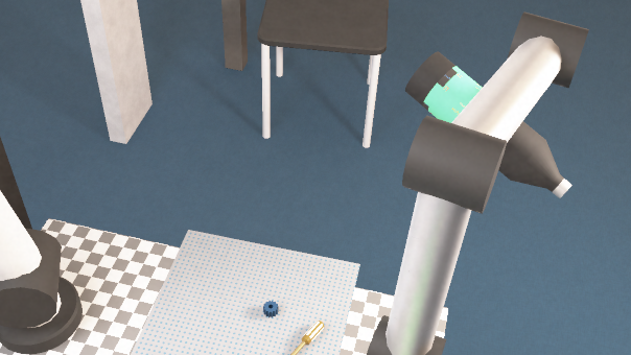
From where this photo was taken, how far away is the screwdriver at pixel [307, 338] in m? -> About 1.24 m
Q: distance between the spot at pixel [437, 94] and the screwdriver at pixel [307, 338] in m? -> About 0.45 m
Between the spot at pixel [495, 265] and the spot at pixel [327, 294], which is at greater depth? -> The spot at pixel [495, 265]
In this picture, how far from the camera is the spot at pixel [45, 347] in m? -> About 1.21 m
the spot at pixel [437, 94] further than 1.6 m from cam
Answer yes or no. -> No
